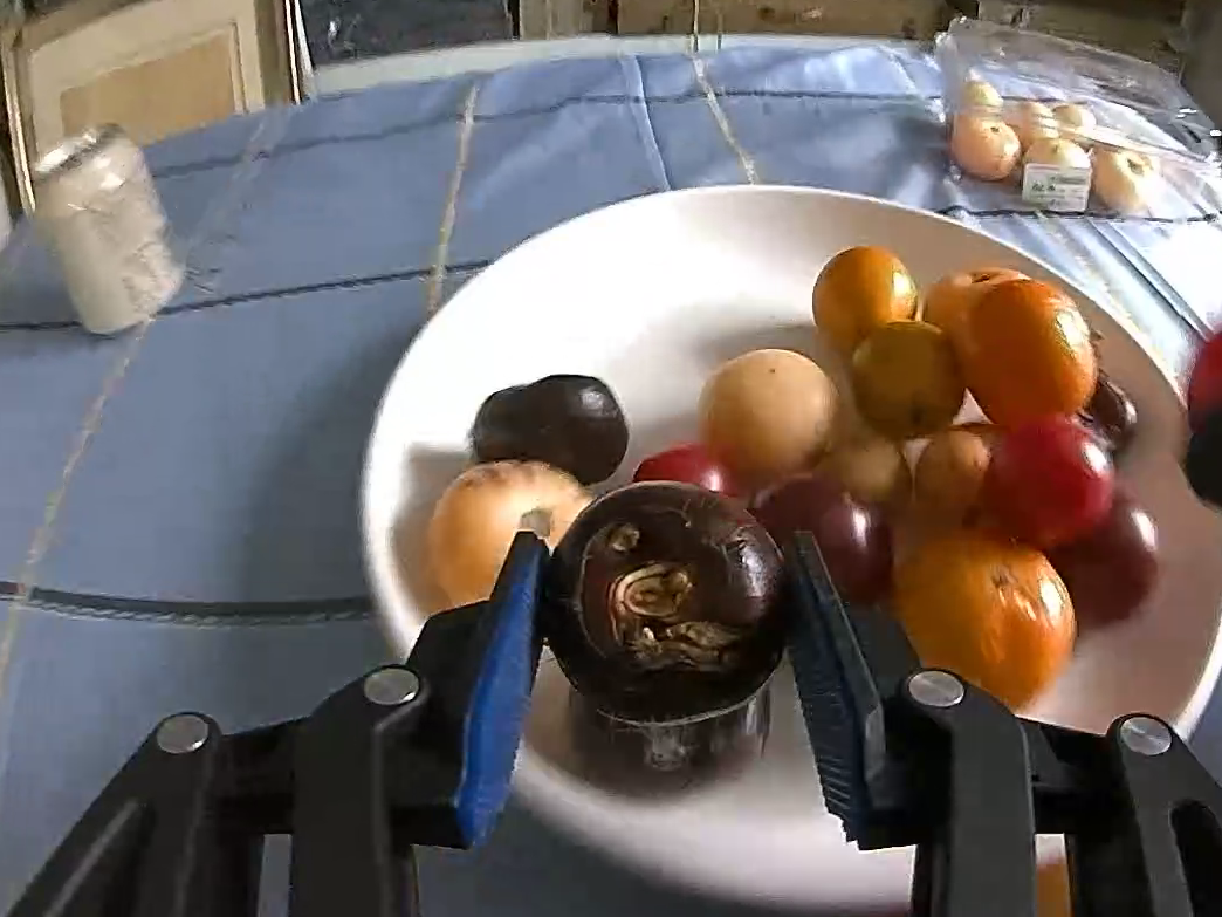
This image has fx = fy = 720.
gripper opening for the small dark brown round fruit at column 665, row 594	37 mm.
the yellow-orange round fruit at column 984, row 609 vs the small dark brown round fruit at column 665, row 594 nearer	The small dark brown round fruit.
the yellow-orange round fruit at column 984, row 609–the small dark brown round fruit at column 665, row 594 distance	78 mm.
